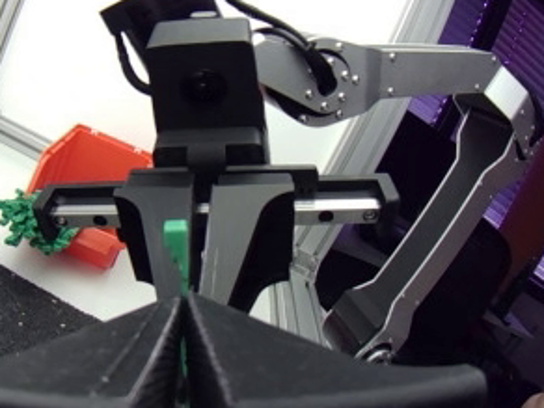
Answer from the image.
camera-nearest of the spot at pixel (x=116, y=176) and the spot at pixel (x=444, y=295): The spot at pixel (x=116, y=176)
farther of the spot at pixel (x=319, y=185) and the spot at pixel (x=27, y=164): The spot at pixel (x=27, y=164)
the spot at pixel (x=222, y=243) depth from viewpoint: 0.14 m
the spot at pixel (x=408, y=21) depth from viewpoint: 0.69 m
the spot at pixel (x=472, y=27) distance to camera: 2.42 m
distance from the spot at pixel (x=222, y=243) to the spot at pixel (x=319, y=185): 0.06 m
